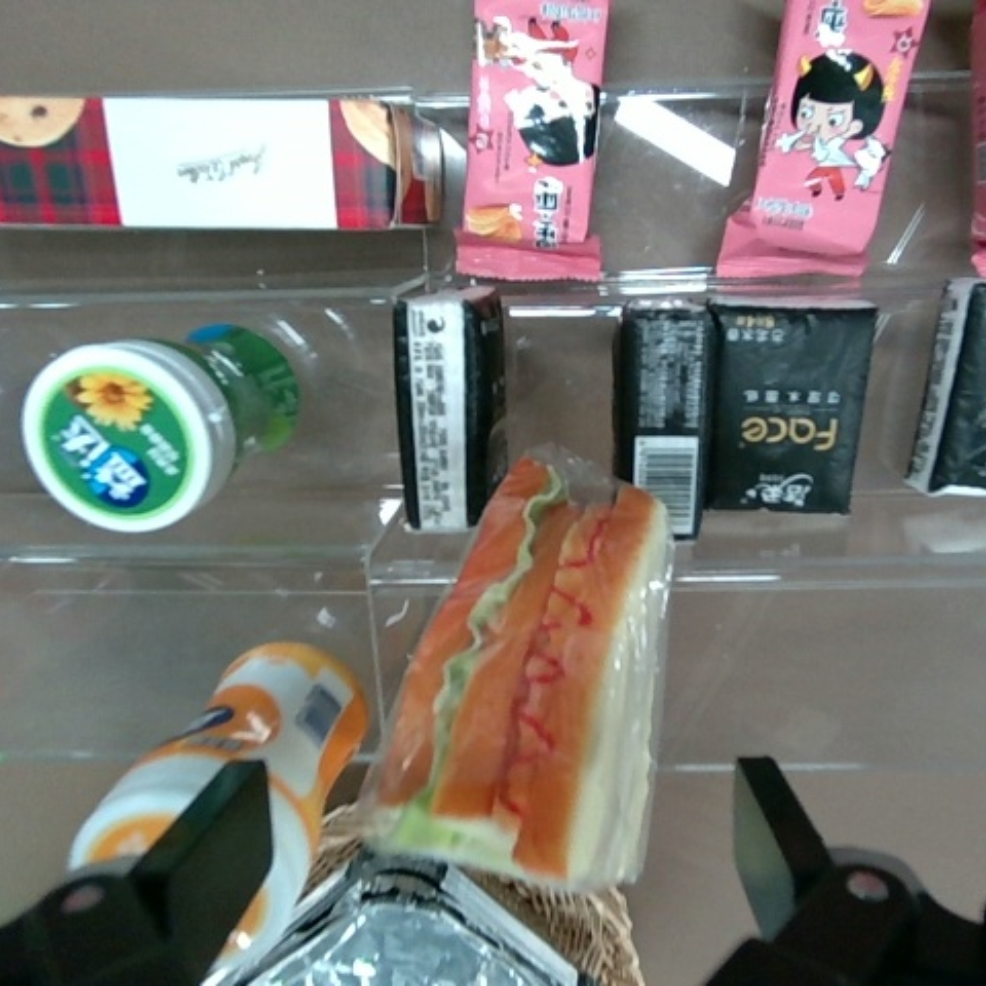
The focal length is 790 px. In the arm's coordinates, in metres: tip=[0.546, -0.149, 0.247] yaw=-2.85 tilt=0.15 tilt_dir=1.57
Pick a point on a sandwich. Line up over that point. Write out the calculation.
Sandwich: pixel (528, 668)
Where the gripper would land: (516, 727)
Gap right in the picture ~ 0.002 m
Gap up in the picture ~ 0.006 m
Picture right, in the arm's axes = (cos(yaw), sin(yaw)) = (cos(-2.85), sin(-2.85)) = (-0.958, -0.287)
Picture up, in the arm's axes = (-sin(yaw), cos(yaw)) = (0.287, -0.958)
Move = gap right * picture right + gap up * picture up = 0.002 * (-0.958, -0.287) + 0.006 * (0.287, -0.958) = (0.000, -0.006) m
New position = tip + move = (0.546, -0.149) + (0.000, -0.006) = (0.546, -0.155) m
Distance to move = sqrt(0.000**2 + (-0.006)**2) = 0.006 m
Already lined up (within 0.02 m)? 0.006 < 0.02, so yes
